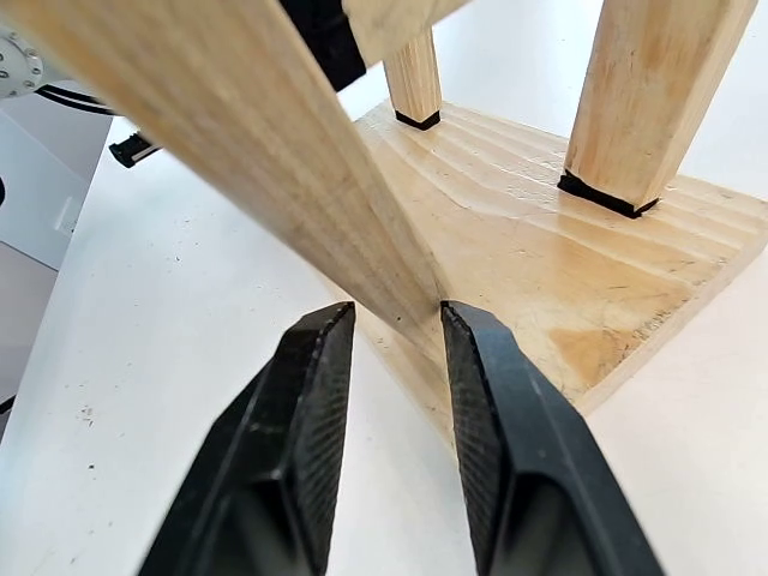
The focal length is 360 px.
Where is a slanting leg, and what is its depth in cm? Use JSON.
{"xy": [663, 53], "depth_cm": 10.5}
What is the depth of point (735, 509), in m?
0.095
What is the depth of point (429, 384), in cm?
14.0
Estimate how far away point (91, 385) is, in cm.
22.7
